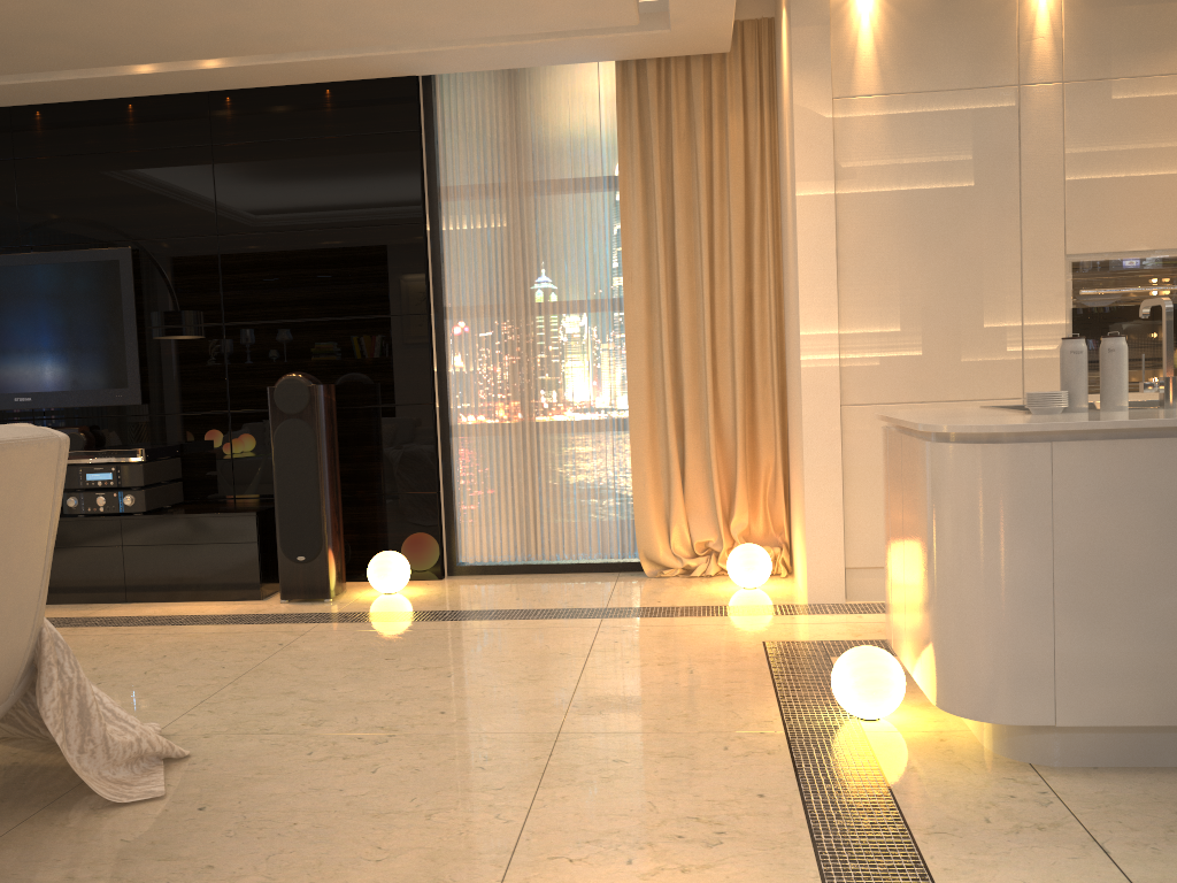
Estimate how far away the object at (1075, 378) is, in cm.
285.1
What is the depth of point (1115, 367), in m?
2.80
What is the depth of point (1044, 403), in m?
2.80
